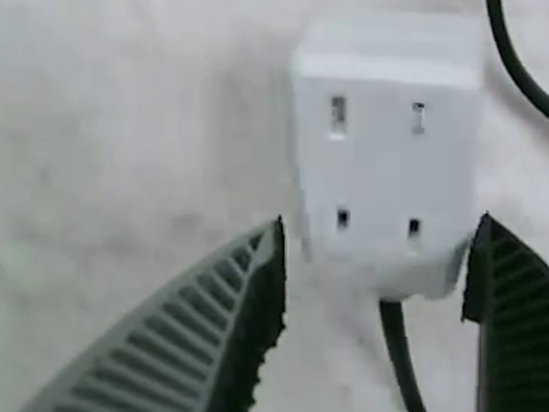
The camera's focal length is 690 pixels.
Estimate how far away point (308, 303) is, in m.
0.19
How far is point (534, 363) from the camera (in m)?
0.09
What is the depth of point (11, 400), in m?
0.23
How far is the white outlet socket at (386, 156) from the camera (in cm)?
11.3
